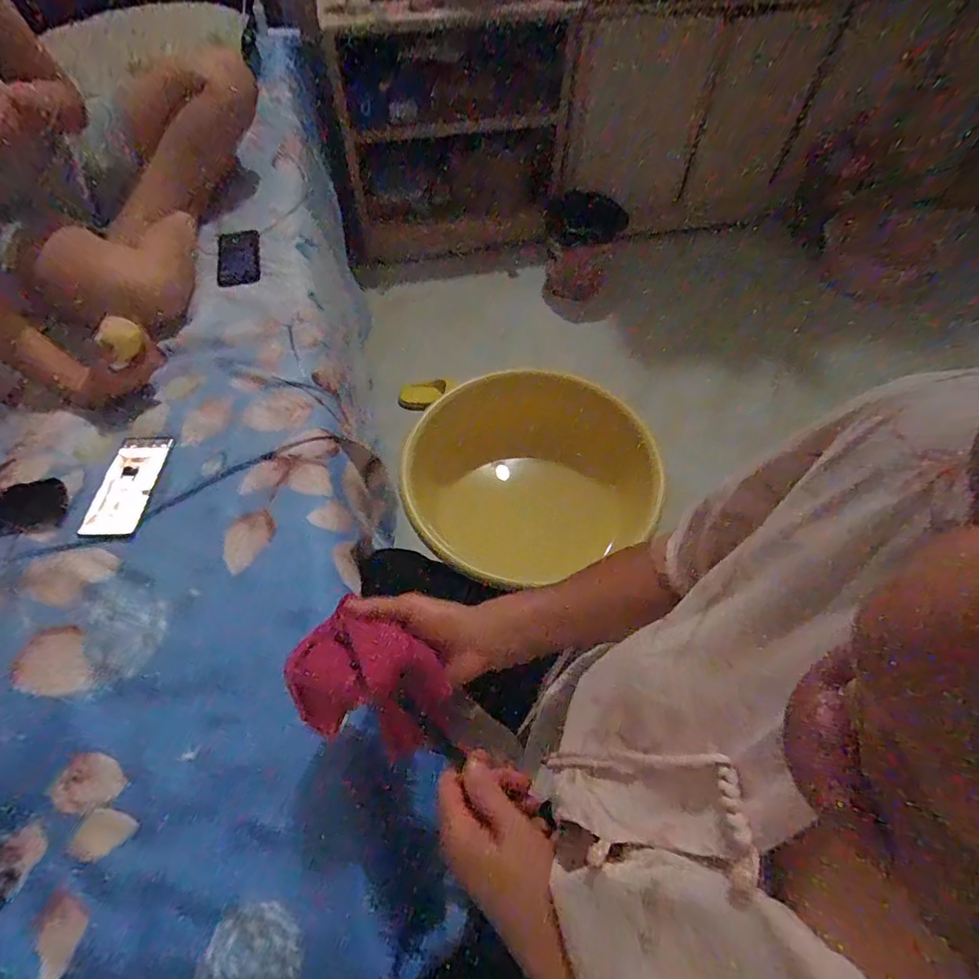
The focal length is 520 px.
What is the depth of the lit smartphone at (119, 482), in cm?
71.7
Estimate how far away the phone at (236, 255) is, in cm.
101.5
